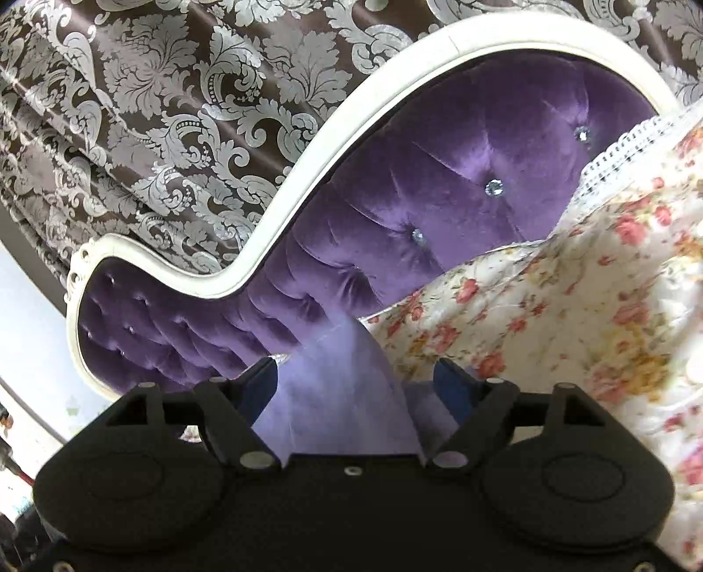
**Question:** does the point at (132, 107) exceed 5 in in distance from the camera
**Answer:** Yes.

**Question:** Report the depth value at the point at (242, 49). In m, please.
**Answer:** Around 0.292 m.

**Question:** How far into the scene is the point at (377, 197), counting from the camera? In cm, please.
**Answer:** I'd say 31.2 cm.

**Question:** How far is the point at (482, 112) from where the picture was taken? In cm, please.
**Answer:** It's about 23.1 cm away.

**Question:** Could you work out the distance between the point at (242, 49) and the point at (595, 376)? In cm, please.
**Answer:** My estimate is 44.8 cm.

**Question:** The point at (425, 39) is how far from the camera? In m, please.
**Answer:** The camera is 0.226 m from the point at (425, 39).

